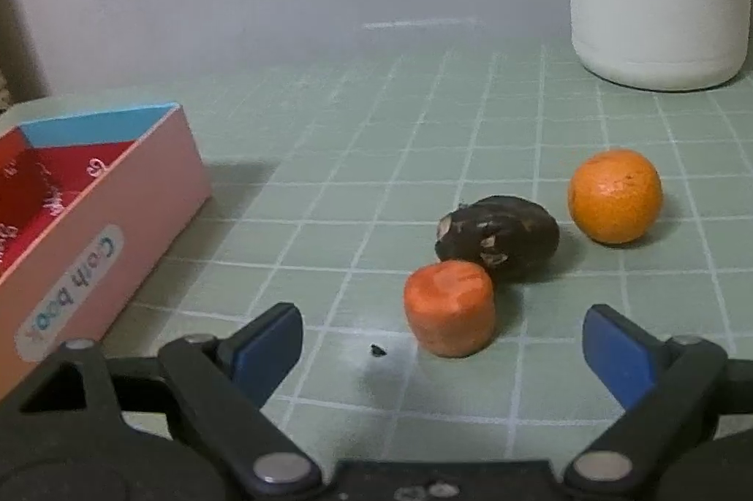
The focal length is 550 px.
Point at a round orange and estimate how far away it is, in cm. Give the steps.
Location: (613, 192)
Edge pixels: (581, 229), (649, 161)
Span in the image = √((649 − 581)² + (229 − 161)²) = 96 px
True span ≈ 3.7 cm
Depth = focal length × true span ÷ span in the image = 550 × 3.7 ÷ 96 = 21.2 cm
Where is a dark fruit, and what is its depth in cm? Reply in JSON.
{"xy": [508, 235], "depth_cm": 18.1}
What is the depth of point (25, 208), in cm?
29.4
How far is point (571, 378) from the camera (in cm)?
16.2
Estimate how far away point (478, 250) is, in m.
0.183
